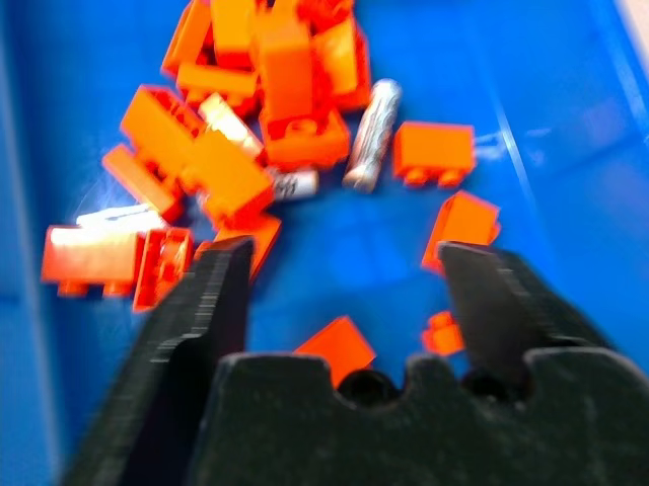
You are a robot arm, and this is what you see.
> Which one is more in the foreground, the point at (390, 389) or the silvery battery seen at (371, 135)?
Going with the point at (390, 389).
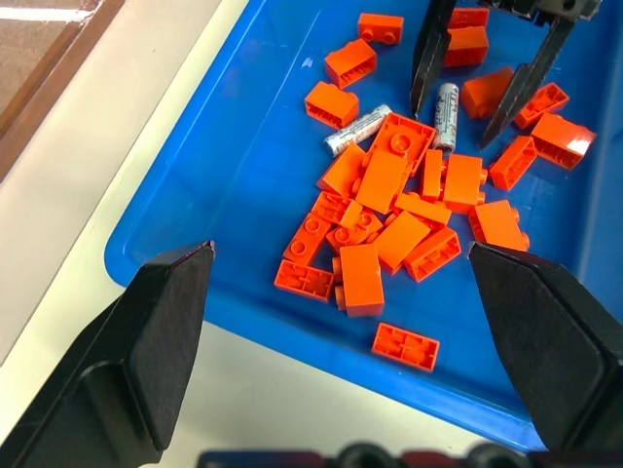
> Which one is more in the foreground, the point at (546, 247) or the point at (499, 51)?
Going with the point at (546, 247).
